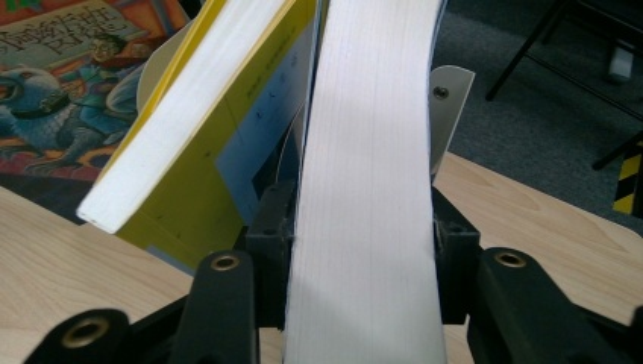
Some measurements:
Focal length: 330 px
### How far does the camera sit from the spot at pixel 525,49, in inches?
approximately 41.4 in

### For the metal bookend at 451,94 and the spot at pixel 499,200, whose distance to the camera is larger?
the spot at pixel 499,200

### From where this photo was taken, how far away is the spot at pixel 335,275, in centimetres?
approximately 7.4 cm

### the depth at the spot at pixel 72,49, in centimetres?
approximately 20.0 cm

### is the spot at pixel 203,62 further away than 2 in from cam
yes

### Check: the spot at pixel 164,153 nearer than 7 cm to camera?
no

